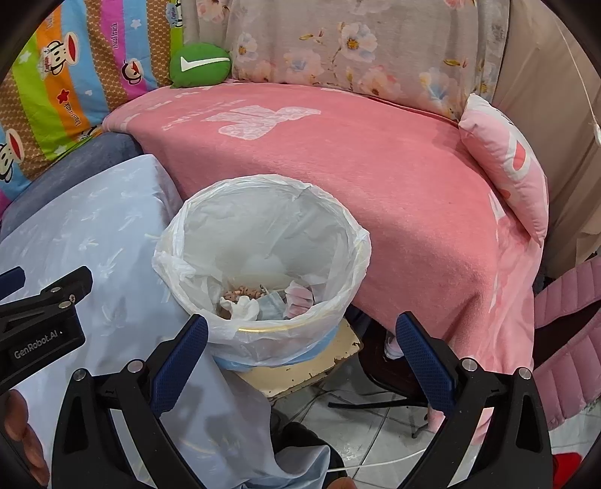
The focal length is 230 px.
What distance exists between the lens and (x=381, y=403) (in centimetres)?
52.4

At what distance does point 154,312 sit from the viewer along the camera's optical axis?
0.205 m

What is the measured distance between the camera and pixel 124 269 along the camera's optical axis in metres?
0.235

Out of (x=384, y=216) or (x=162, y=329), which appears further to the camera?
(x=384, y=216)

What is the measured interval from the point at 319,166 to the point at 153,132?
20.19 inches

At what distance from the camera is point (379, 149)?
15.80 inches

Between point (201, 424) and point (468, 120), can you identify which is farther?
point (468, 120)

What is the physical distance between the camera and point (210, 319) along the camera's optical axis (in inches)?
7.49

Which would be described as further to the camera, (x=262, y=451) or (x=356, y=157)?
(x=356, y=157)

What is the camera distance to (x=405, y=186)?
32.3 centimetres

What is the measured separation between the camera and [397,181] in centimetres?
32.8

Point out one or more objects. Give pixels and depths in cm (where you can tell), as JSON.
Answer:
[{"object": "green cushion", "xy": [199, 64], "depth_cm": 82.6}, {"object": "pink pillow", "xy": [507, 162]}, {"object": "pink chair", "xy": [564, 339]}, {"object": "white plastic bag", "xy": [338, 233], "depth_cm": 32.1}, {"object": "pink blanket", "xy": [376, 158], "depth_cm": 37.2}]

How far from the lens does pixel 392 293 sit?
0.344 metres

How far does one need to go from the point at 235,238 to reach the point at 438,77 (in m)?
0.844

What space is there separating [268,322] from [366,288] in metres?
0.222

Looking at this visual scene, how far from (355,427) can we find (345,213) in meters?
0.829

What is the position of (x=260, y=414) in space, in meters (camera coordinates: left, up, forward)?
(0.046, -0.178, 0.210)

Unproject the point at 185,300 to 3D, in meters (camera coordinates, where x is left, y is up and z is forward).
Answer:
(0.111, -0.045, 0.200)
